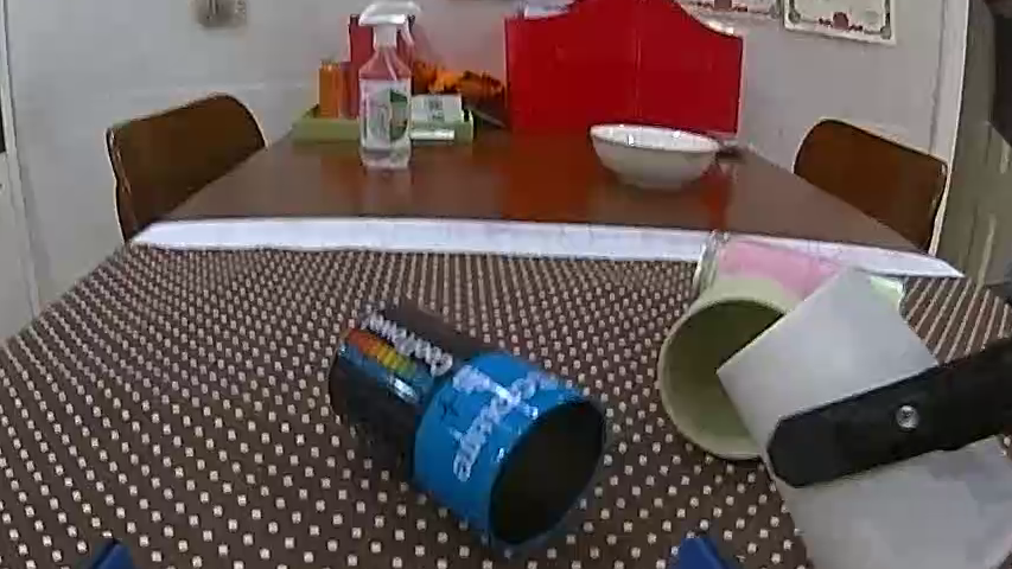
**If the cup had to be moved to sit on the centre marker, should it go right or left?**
Left

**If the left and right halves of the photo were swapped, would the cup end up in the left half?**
Yes

